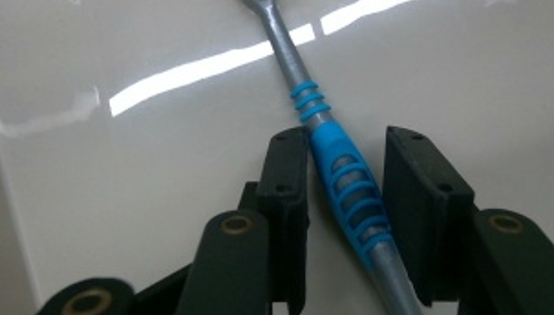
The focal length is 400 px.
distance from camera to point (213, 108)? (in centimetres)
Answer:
About 11.9 centimetres from the camera.
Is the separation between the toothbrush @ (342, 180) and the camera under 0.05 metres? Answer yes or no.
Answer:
No.
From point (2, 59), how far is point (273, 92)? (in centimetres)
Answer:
About 8.2 centimetres, straight-line.
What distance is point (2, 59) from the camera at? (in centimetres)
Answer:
Roughly 12.5 centimetres.
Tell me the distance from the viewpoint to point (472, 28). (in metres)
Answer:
It's 0.110 metres away.
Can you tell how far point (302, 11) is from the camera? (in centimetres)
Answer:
Estimated at 11.5 centimetres.
